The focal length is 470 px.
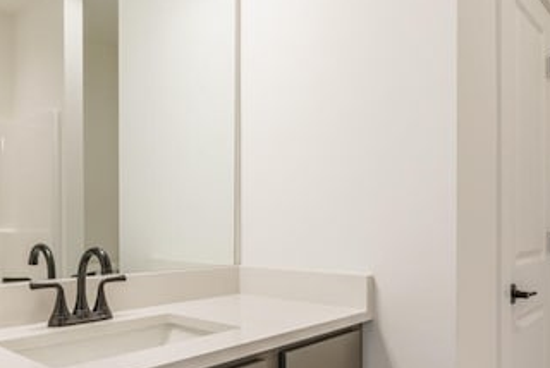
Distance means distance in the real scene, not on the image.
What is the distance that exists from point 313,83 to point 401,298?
750mm

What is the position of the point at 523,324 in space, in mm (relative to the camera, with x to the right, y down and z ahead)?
(893, 502, 1558)

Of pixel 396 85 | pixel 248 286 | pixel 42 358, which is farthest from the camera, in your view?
pixel 248 286

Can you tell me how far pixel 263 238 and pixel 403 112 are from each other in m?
0.67

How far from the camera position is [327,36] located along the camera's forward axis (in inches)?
61.8

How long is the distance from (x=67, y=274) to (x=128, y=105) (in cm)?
58

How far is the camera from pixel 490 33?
1.44m

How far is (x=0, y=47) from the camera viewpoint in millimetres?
1336

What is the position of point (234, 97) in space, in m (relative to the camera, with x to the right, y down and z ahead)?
(-0.14, -0.31, 1.86)

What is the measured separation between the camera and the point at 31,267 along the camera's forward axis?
1321 millimetres

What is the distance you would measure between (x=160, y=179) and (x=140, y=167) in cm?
9

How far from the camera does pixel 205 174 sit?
181 centimetres

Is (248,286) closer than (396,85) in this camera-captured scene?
No

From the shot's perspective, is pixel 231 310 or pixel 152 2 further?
pixel 152 2

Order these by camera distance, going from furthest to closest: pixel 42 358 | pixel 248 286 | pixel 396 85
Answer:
1. pixel 248 286
2. pixel 396 85
3. pixel 42 358

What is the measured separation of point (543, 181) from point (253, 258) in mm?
1211

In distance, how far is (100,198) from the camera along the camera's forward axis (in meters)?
1.52

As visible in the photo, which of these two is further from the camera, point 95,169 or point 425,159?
point 95,169

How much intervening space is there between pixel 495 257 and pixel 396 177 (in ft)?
1.36

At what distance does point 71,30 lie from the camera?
151 cm

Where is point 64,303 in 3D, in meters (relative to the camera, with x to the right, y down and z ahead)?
(-0.55, 0.32, 1.27)

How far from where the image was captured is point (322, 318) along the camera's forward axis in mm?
1236

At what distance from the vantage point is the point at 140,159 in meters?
1.67
